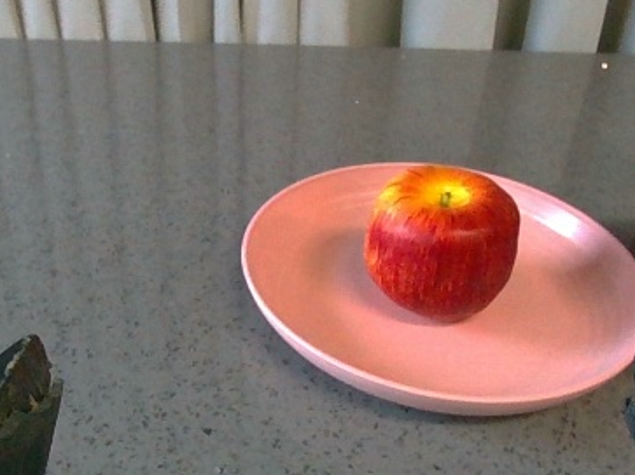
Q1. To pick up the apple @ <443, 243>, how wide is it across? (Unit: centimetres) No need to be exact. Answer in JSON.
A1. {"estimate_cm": 7}

